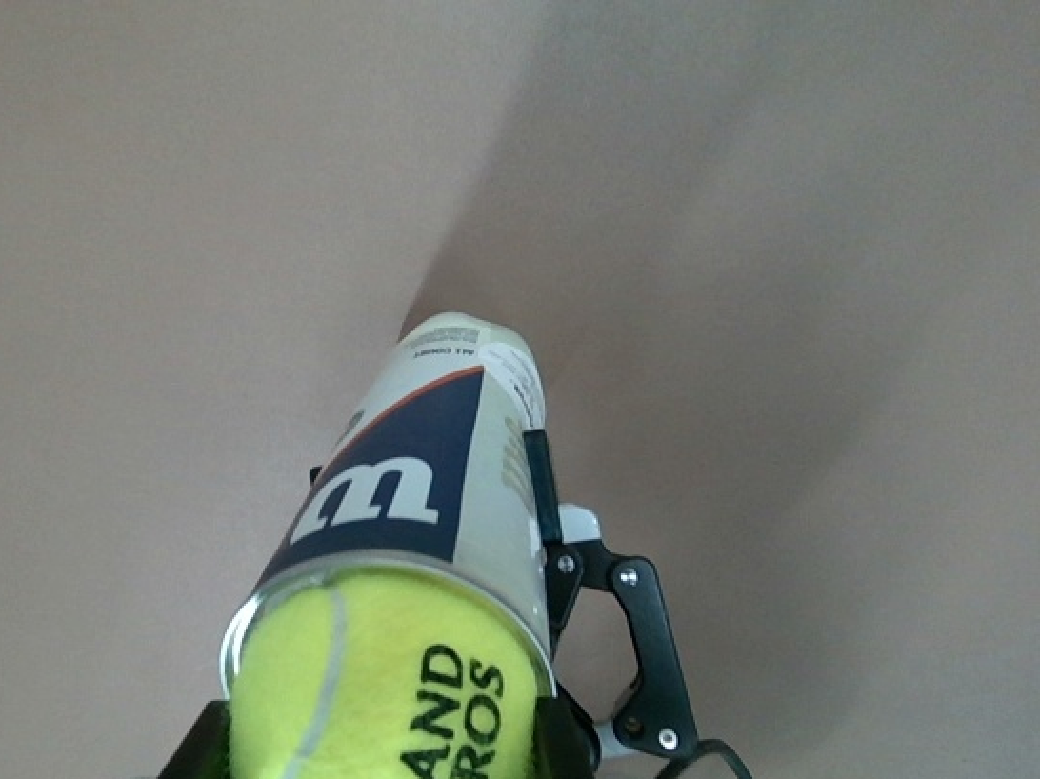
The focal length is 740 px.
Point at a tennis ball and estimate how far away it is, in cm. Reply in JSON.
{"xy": [385, 686], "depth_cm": 12.9}
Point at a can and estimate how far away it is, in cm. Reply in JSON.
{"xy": [423, 484], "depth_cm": 16.5}
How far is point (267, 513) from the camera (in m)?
0.391
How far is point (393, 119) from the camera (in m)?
0.303
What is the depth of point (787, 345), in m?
0.327
